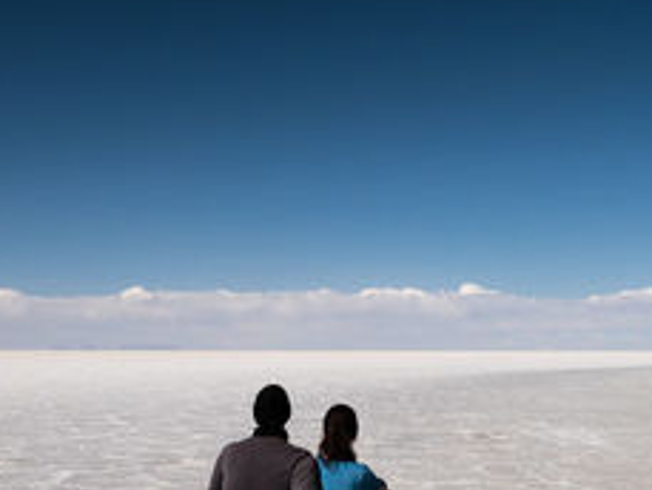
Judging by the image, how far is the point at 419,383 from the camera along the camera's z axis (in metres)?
25.4

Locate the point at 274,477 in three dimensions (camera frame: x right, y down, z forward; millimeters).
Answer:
(-257, 1153, 4365)

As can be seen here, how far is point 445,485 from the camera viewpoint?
7.83m

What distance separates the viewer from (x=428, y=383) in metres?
25.4

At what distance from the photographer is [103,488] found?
7551 mm

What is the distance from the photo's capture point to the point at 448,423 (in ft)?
44.6

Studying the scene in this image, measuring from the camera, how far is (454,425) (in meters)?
13.2

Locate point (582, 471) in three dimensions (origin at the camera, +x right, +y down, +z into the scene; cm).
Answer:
(250, 223, 874)

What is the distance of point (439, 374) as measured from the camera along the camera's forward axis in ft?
104

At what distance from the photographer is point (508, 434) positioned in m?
12.0

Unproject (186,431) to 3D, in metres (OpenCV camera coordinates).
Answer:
(-1.93, 2.58, 12.11)

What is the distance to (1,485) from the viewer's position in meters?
7.66
